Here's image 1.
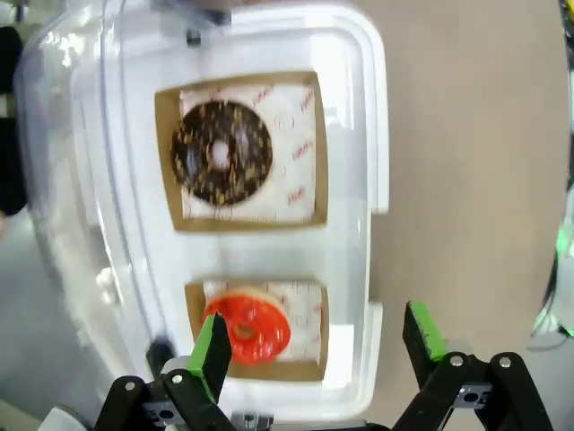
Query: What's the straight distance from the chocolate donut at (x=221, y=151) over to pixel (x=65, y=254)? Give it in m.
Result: ~0.254 m
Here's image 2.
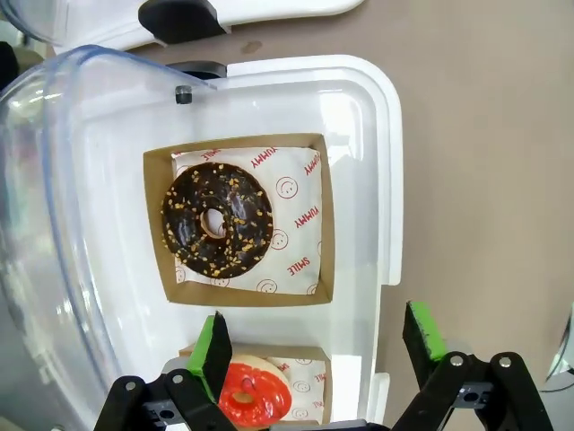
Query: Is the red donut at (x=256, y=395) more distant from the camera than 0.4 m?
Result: No
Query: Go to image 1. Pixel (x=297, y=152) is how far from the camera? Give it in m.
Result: ~0.292 m
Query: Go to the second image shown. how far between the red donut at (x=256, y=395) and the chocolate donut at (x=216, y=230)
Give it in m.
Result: ~0.166 m
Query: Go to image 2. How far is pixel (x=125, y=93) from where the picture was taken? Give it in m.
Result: ~0.237 m
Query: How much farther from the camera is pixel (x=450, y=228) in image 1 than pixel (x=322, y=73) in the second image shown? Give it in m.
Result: 0.090 m
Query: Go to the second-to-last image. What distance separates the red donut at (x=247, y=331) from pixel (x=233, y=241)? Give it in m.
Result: ~0.098 m
